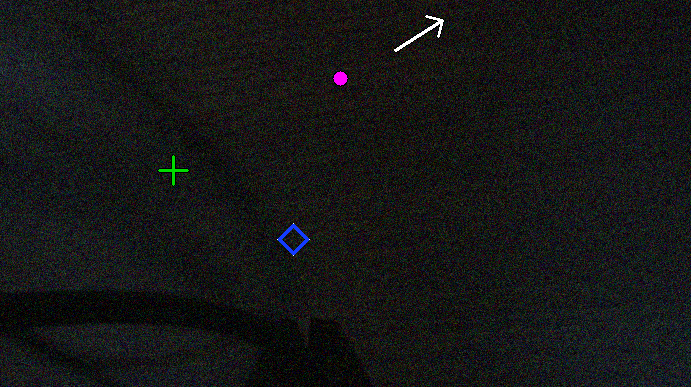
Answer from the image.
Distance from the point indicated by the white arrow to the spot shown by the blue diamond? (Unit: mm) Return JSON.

{"answer_mm": 74}

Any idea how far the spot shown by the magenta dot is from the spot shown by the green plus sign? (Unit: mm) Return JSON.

{"answer_mm": 55}

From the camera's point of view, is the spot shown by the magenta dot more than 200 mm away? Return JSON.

{"answer": false}

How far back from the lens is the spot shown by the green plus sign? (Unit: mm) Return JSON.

{"answer_mm": 134}

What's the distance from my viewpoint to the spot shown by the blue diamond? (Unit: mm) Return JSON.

{"answer_mm": 139}

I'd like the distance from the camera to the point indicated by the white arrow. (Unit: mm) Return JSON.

{"answer_mm": 128}

